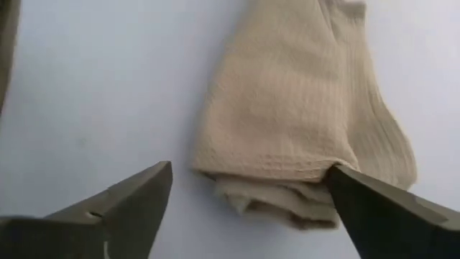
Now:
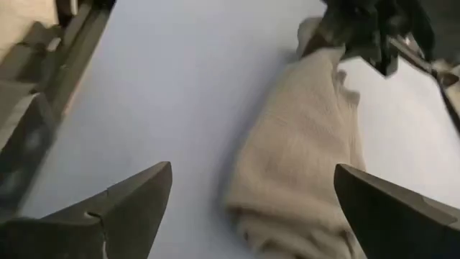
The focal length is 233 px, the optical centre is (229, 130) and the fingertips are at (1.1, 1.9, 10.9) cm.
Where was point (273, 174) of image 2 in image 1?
[247, 122]
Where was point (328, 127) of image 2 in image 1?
[314, 50]
